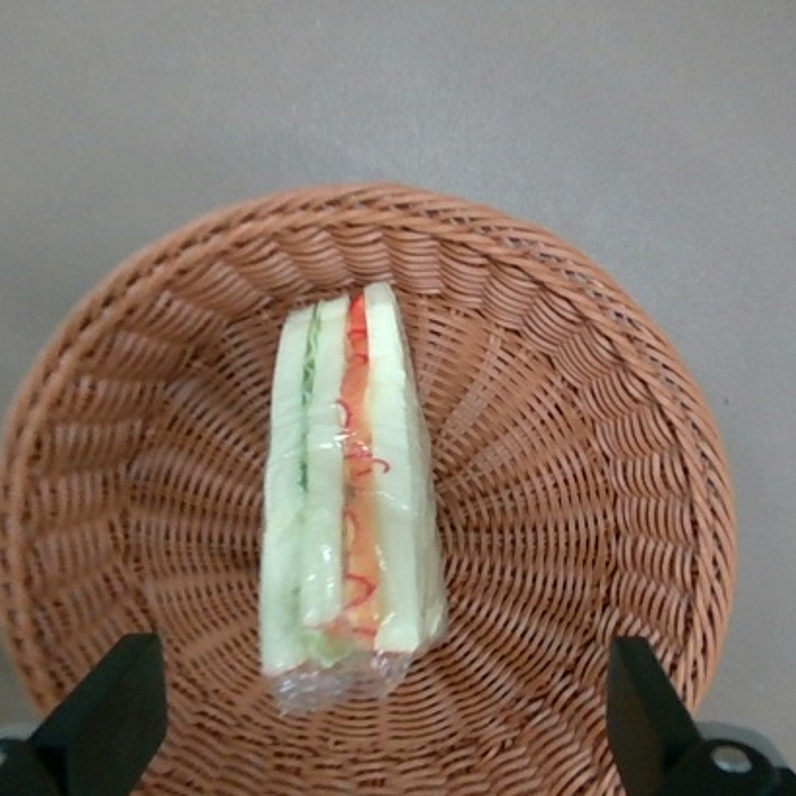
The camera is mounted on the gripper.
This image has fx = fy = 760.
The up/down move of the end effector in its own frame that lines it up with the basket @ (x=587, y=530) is 3.2 centimeters down.
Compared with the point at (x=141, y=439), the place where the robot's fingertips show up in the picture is lower.
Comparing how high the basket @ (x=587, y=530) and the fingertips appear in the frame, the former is higher.
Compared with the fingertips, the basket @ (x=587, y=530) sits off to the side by 7.6 centimeters right.
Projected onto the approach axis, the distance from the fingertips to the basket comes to 17.1 centimeters.
